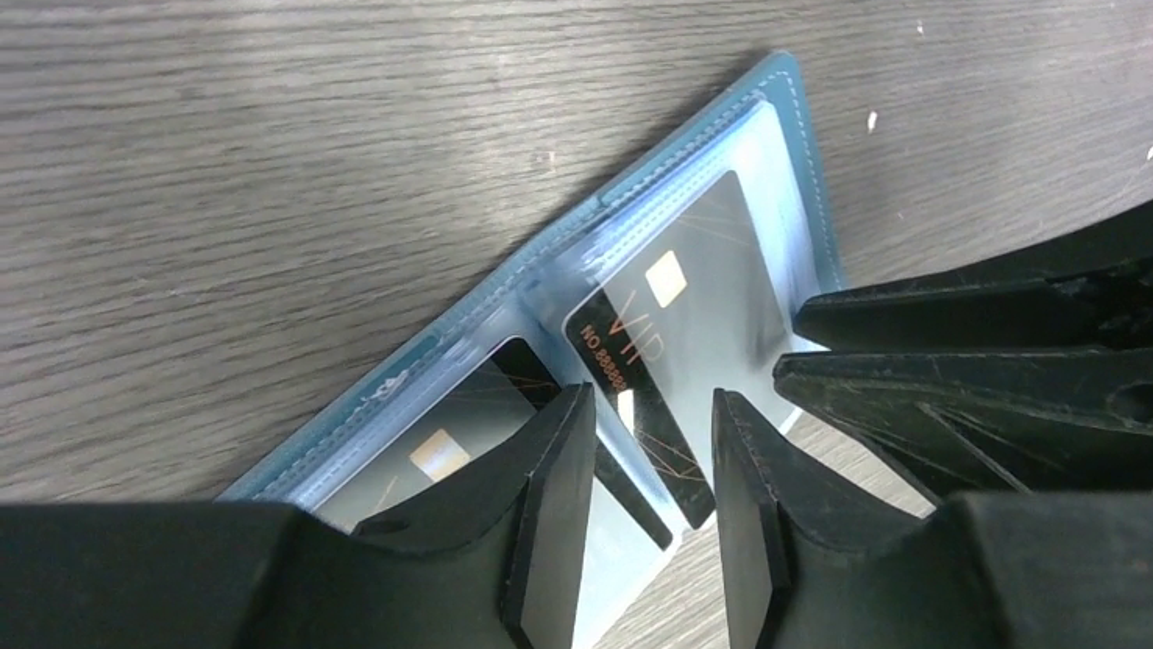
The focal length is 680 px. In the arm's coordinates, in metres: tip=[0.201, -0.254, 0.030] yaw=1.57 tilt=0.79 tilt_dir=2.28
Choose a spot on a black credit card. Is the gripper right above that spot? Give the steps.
Black credit card: pixel (677, 334)
Spot straight below the gripper: (623, 389)
Gap right in the image ≈ 0.015 m
Gap up in the image ≈ 0.010 m
Image right, in the arm's axes = (cos(yaw), sin(yaw)) = (cos(1.57), sin(1.57)) = (0.001, 1.000)
Image up, in the arm's axes = (-sin(yaw), cos(yaw)) = (-1.000, 0.001)
Move = gap right × image right + gap up × image up = 0.015 × (0.001, 1.000) + 0.010 × (-1.000, 0.001) = (-0.010, 0.015) m
Target = tip + move = (0.201, -0.254) + (-0.010, 0.015) = (0.191, -0.239) m
Length of the move = √((-0.010)² + 0.015²) = 0.018 m
Lined up (within 0.02 m)? 0.018 < 0.02, so yes
